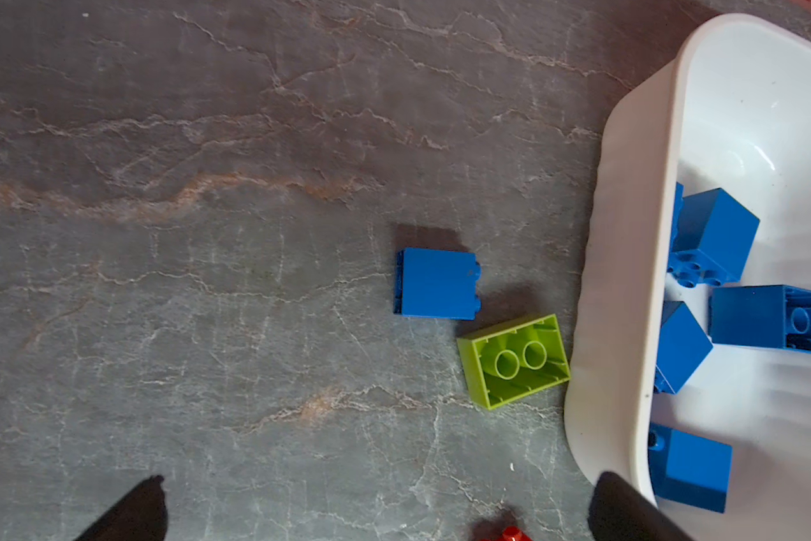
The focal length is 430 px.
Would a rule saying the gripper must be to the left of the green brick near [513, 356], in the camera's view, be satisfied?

yes

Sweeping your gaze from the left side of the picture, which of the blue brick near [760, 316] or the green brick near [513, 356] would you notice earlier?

the green brick

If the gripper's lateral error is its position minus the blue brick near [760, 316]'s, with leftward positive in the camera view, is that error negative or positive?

positive

